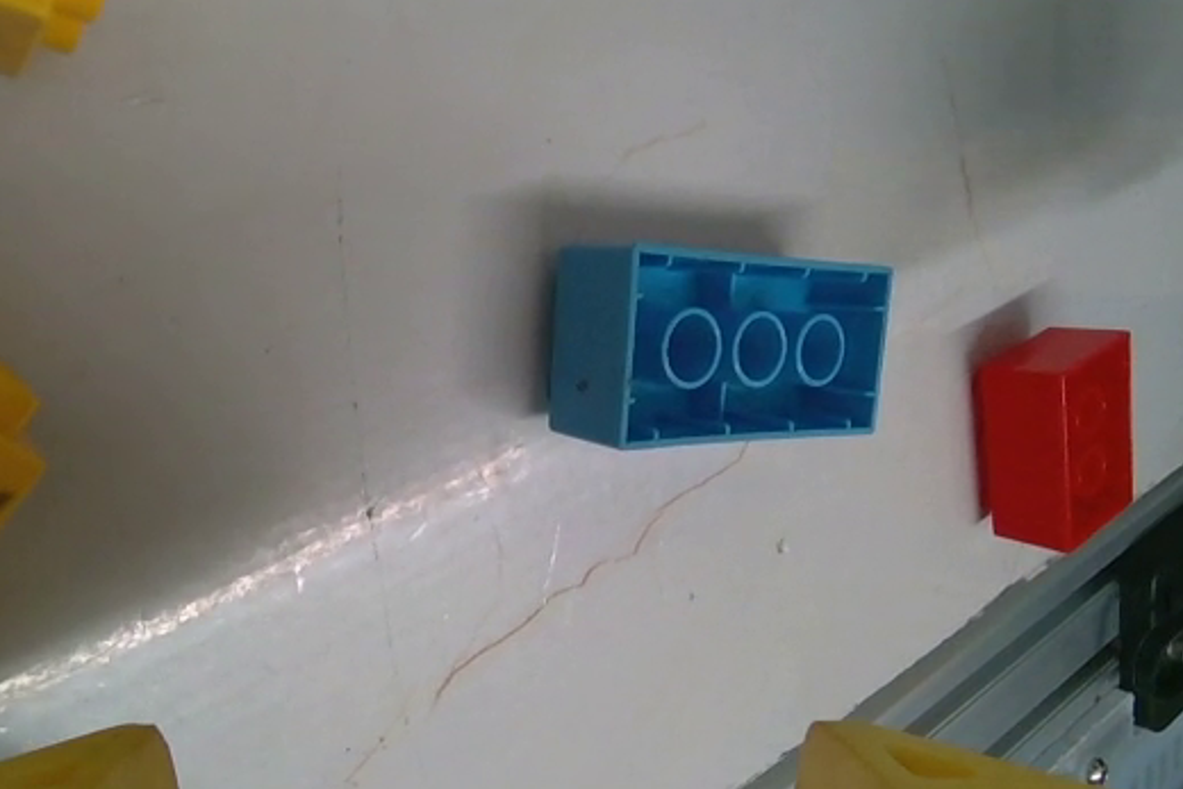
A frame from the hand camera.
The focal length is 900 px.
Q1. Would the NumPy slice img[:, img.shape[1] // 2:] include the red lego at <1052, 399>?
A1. yes

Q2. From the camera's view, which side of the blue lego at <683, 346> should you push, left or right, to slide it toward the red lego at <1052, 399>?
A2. left

